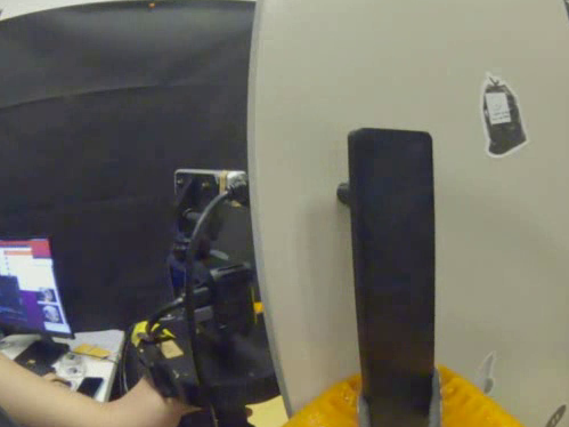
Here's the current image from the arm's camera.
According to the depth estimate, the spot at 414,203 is 10 centimetres from the camera.
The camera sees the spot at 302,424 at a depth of 9 centimetres.
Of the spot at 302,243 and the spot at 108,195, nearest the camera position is the spot at 302,243.
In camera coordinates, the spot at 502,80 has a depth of 14 centimetres.
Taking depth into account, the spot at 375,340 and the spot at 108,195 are 58 centimetres apart.
